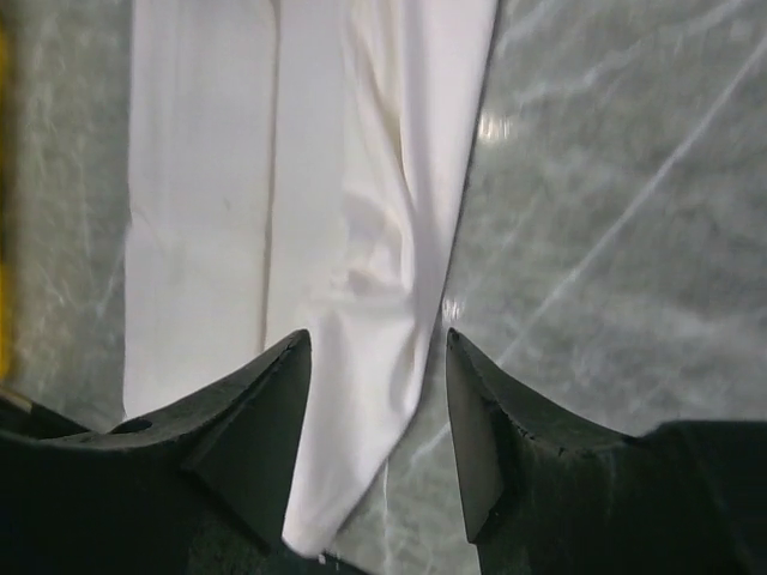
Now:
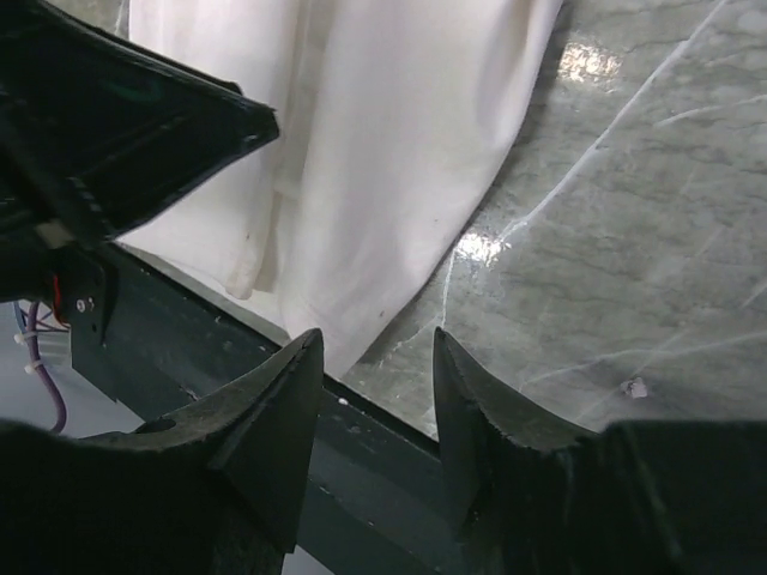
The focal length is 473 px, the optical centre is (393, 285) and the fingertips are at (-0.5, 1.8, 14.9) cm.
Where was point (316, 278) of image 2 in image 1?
[301, 504]
